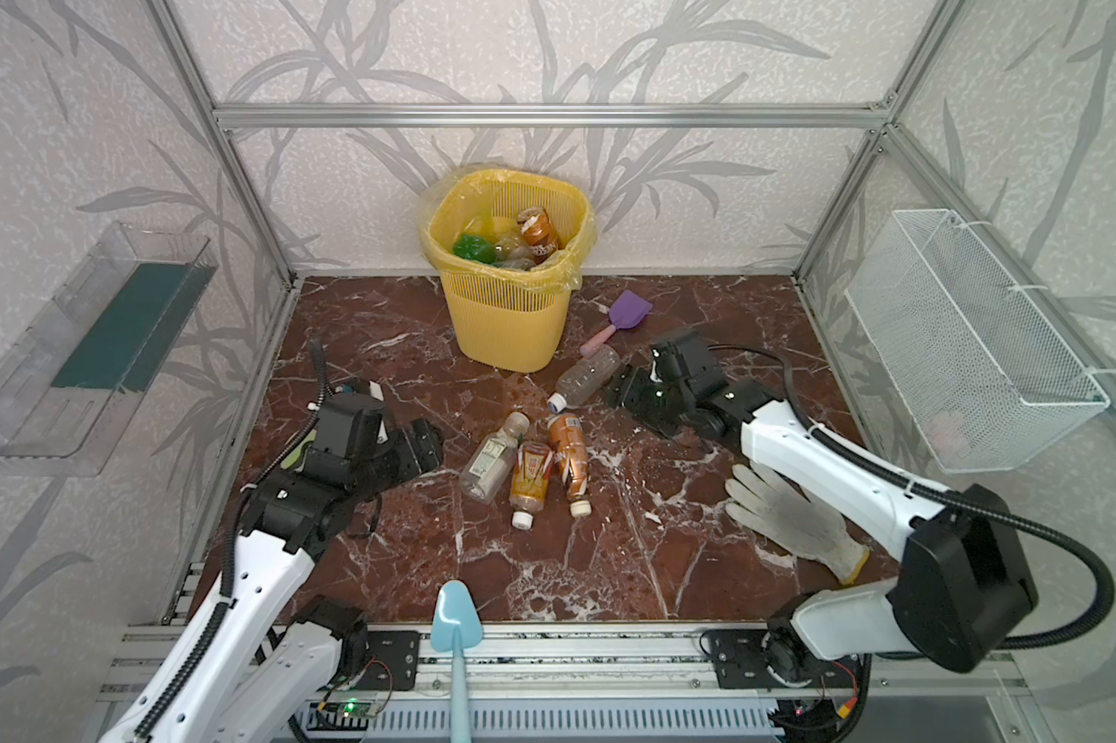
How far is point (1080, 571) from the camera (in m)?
0.406
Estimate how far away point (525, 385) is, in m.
1.052
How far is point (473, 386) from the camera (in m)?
1.053
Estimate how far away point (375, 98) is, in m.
0.965
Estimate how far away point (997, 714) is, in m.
0.714
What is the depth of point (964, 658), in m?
0.425
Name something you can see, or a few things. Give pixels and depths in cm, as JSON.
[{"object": "gold red tea bottle", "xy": [531, 469], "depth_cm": 88.0}, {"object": "brown coffee bottle", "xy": [566, 435], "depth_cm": 92.0}, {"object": "small green Sprite bottle", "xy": [475, 247], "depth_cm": 100.2}, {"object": "brown Nescafe bottle", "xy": [541, 236], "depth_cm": 100.9}, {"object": "yellow ribbed plastic bin", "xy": [513, 312], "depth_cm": 90.3}, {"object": "green circuit board", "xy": [353, 715], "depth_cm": 71.6}]
